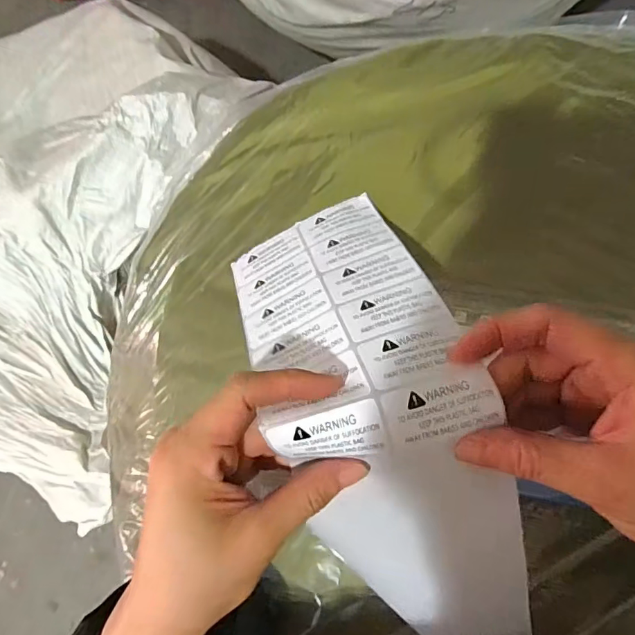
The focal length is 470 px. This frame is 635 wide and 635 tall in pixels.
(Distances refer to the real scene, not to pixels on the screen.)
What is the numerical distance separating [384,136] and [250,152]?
0.322ft

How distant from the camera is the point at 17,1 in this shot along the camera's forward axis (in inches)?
49.59

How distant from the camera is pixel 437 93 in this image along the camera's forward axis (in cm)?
34.0

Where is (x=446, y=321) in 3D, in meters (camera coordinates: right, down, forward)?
(0.063, 0.002, 0.229)

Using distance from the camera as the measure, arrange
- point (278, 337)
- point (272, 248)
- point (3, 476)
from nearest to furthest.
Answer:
1. point (278, 337)
2. point (272, 248)
3. point (3, 476)

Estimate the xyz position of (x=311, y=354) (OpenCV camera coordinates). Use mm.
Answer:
(-2, 19, 235)

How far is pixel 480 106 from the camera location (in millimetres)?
333

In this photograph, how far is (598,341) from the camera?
176 mm

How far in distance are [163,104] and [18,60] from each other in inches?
14.54

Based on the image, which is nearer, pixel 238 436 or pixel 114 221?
pixel 238 436

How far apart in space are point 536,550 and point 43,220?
58.8 cm

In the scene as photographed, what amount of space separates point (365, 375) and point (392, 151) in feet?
0.63

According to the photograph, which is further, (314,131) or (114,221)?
(114,221)

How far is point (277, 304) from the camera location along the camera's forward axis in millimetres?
275

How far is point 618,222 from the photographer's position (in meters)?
0.31

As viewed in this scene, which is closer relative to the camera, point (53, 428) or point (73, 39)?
point (53, 428)

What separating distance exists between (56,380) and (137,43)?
1.455 feet

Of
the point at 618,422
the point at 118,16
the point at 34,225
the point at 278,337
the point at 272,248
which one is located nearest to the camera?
the point at 618,422

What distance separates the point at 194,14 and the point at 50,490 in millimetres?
919

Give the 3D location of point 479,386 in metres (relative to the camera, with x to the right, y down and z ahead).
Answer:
(0.071, 0.030, 0.204)

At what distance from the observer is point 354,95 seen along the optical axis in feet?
1.14

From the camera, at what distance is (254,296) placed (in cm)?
29.1

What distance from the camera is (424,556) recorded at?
229 millimetres
